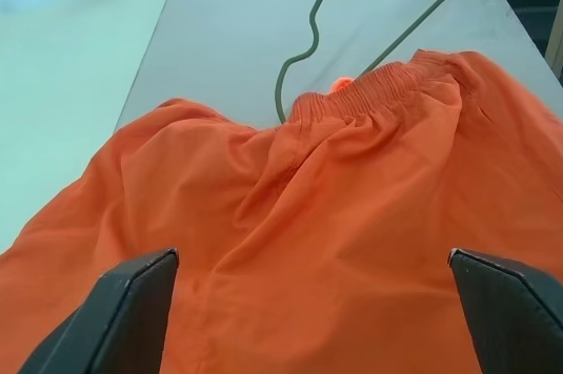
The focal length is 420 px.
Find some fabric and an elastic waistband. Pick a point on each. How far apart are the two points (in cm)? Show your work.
Fabric: pixel (329, 307), depth ~ 23.6 cm
Elastic waistband: pixel (376, 89), depth ~ 30.8 cm
Gap across the image ~ 15.6 cm
Depth gap = 30.8 - 23.6 = 7.2 cm
Total distance = sqrt(gap across the image**2 + depth gap**2) = sqrt(15.6**2 + 7.2**2) = 17.2 cm
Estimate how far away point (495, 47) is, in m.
0.350
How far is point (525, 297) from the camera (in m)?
0.075
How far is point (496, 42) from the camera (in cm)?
35.3
